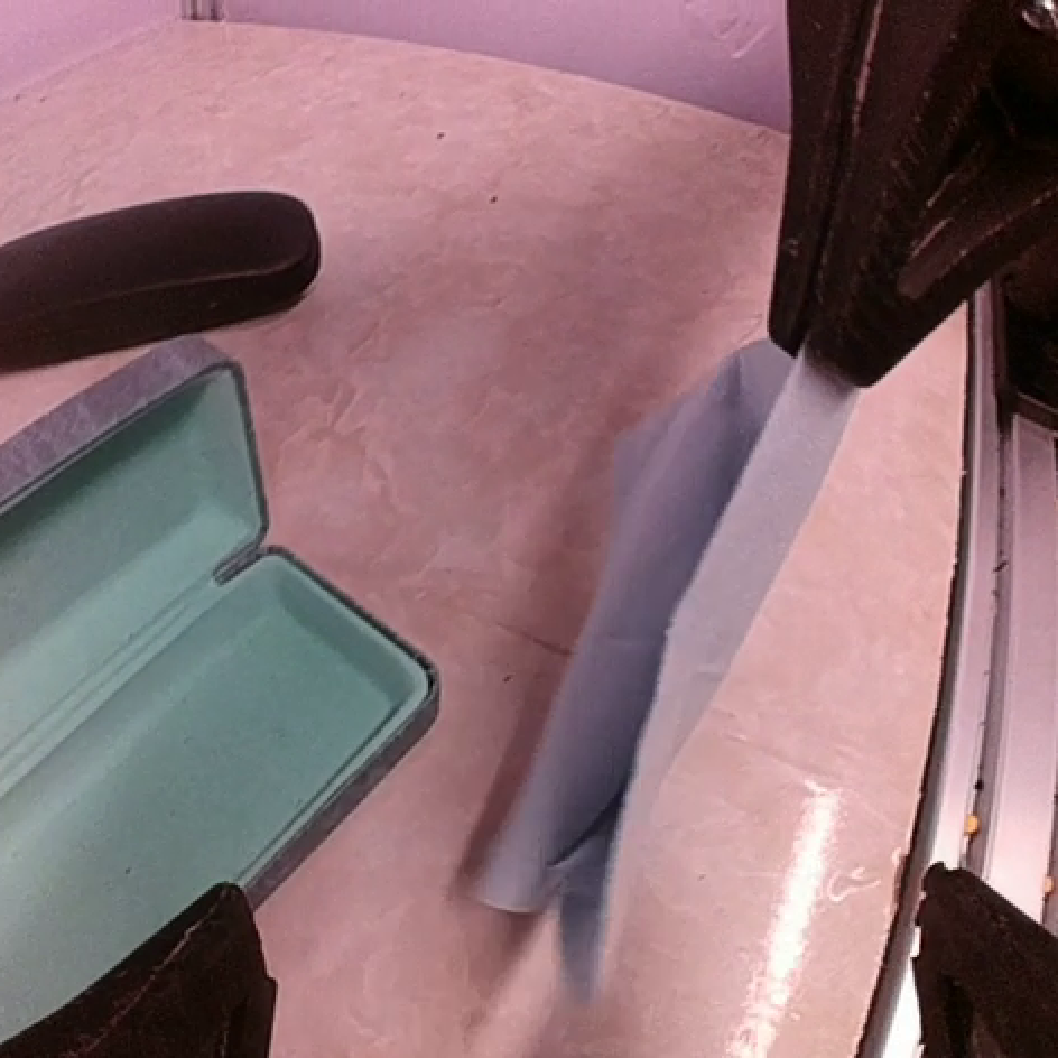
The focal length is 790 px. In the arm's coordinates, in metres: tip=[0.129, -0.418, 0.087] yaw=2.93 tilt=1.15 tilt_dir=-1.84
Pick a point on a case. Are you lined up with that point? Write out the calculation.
Case: pixel (126, 707)
Where the gripper would land if lowered vertically: (545, 999)
Gap right in the image ≈ -0.109 m
Gap up in the image ≈ 0.059 m
Image right, in the arm's axes = (cos(yaw), sin(yaw)) = (cos(2.93), sin(2.93)) = (-0.978, 0.210)
Image up, in the arm's axes = (-sin(yaw), cos(yaw)) = (-0.210, -0.978)
Move = gap right * image right + gap up * image up = -0.109 * (-0.978, 0.210) + 0.059 * (-0.210, -0.978) = (0.094, -0.081) m
Goal = tip + move = (0.129, -0.418) + (0.094, -0.081) = (0.223, -0.499) m
Distance to move = sqrt(0.094^2 + (-0.081)^2) = 0.124 m
Lined up (within 0.02 m)? 0.124 >= 0.02, so no
